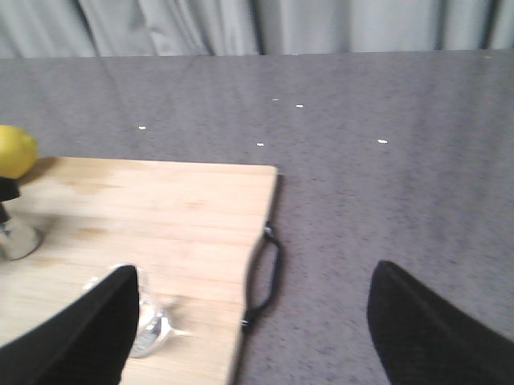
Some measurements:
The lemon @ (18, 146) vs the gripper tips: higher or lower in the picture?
In the picture, the lemon @ (18, 146) appears higher than the gripper tips.
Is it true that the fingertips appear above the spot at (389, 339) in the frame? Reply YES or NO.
YES.
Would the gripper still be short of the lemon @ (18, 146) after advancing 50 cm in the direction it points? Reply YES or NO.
NO
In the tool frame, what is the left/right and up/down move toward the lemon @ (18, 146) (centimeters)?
Move 27.4 cm left and 4.9 cm down.
